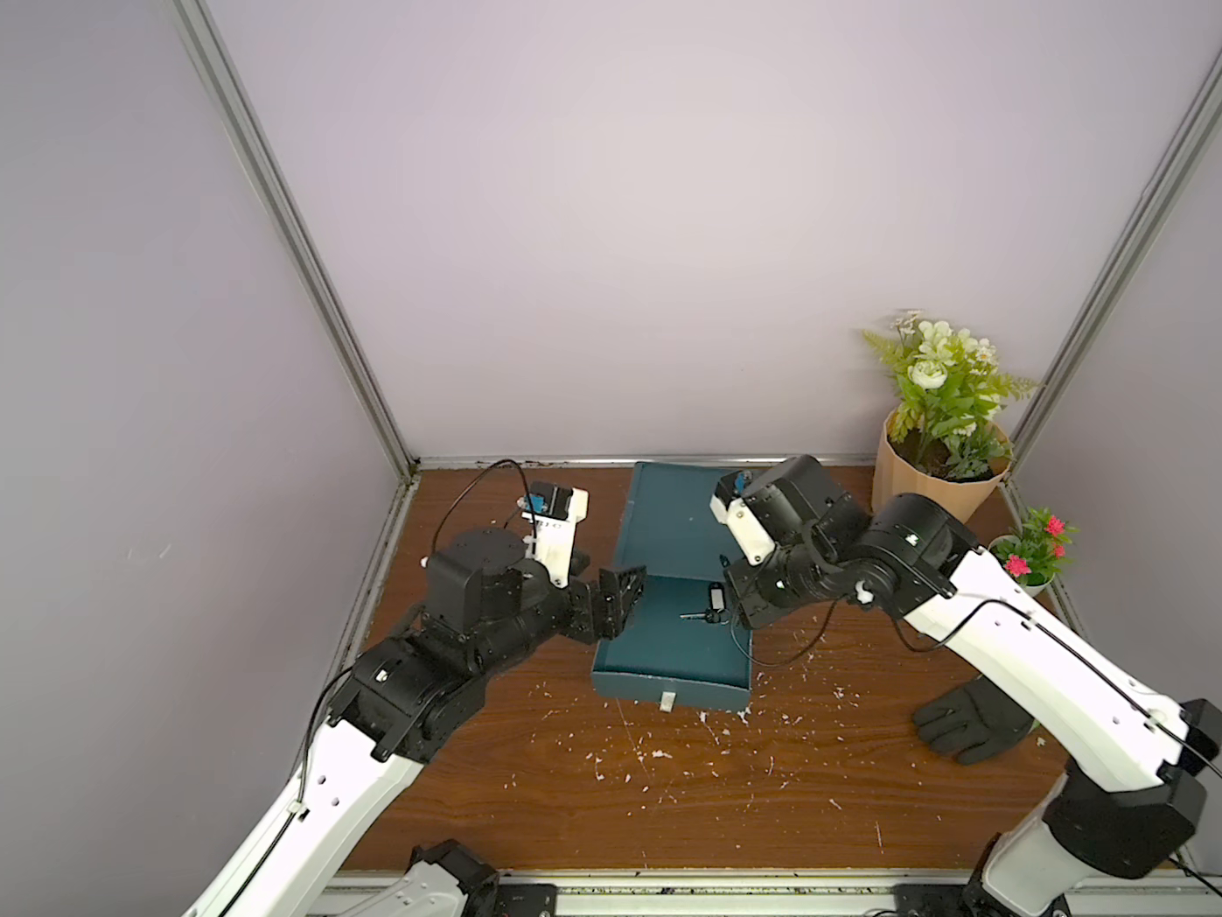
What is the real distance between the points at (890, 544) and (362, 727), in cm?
38.8
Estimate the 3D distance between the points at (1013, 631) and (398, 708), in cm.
42.7
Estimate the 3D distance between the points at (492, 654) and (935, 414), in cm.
77.9
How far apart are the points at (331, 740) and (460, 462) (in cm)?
91.5
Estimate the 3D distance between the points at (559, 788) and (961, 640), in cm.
60.4
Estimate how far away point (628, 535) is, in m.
0.839
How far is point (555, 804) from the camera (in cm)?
84.7
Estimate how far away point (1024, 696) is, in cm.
44.4
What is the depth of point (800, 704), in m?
0.921
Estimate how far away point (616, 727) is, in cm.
90.7
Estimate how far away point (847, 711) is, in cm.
91.8
